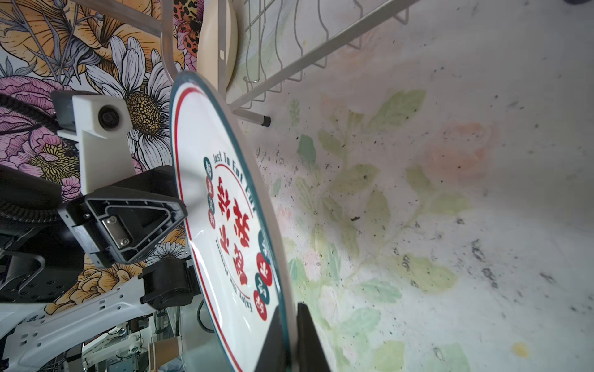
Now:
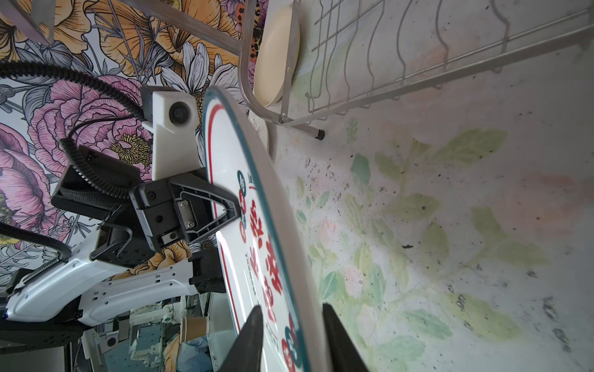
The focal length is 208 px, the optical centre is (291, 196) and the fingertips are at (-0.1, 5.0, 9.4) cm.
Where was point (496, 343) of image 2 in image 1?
[439, 295]
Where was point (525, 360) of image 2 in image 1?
[464, 305]
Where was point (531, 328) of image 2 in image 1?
[465, 273]
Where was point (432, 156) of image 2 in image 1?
[367, 124]
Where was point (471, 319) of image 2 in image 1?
[416, 277]
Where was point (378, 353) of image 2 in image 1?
[341, 332]
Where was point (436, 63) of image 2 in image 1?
[354, 22]
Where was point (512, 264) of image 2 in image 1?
[444, 216]
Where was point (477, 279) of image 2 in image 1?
[416, 237]
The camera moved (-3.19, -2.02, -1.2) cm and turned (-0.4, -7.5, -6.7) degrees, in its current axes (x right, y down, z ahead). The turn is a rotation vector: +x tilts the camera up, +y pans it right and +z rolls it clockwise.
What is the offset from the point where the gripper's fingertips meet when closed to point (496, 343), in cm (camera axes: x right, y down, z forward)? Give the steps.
Same point in image 1: (439, 295)
Lens distortion: small
Without the rotation = (439, 295) rotated by (0.4, 7.5, 6.7) degrees = (469, 324)
Parallax in x = 469 - 496 = -27 px
Pixels from centre = 469 - 291 = 178 px
Depth = (focal length * move right - pixels from centre * move ahead) / parallax = (208 * (-3.19) - 178 * (-1.2)) / (-27) = (-663.52 - (-213.6)) / (-27) = -449.92 / (-27) = 16.7 cm
Right of the camera ~ 16.6 cm
Down from the camera ~ 11.0 cm
Offset = (right, down, depth) - fingertips = (16.6, 11.0, 16.7) - (-0.1, 5.0, 9.4) = (16.7, 6.0, 7.3) cm
Between the fingers? no
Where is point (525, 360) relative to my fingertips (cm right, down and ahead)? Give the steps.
Same point in image 1: (464, 305)
Lens distortion: small
Without the rotation = (464, 305) rotated by (0.4, 7.5, 6.7) degrees = (498, 340)
Parallax in x = 498 - 525 = -27 px
Pixels from centre = 498 - 291 = 207 px
Depth = (focal length * move right - pixels from centre * move ahead) / parallax = (208 * (-3.19) - 207 * (-1.2)) / (-27) = (-663.52 - (-248.4)) / (-27) = -415.12 / (-27) = 15.4 cm
Right of the camera ~ 17.5 cm
Down from the camera ~ 11.3 cm
Offset = (right, down, depth) - fingertips = (17.5, 11.3, 15.4) - (-0.1, 5.0, 9.4) = (17.6, 6.3, 6.0) cm
Between the fingers? no
